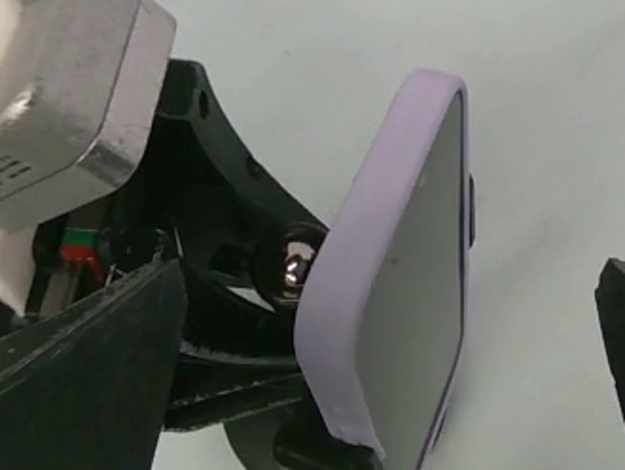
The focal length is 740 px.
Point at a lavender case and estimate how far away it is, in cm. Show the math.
Position in the image: (379, 326)
Edges: (350, 442), (448, 73)
Apparent size = √((448 − 350)² + (442 − 73)²) = 382 px
Actual size ≈ 8.8 cm
Distance = focal length × actual size ÷ apparent size = 740 × 8.8 ÷ 382 = 17.0 cm
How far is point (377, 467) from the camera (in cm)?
18.0
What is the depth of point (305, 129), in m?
0.437
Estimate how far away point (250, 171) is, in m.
0.229
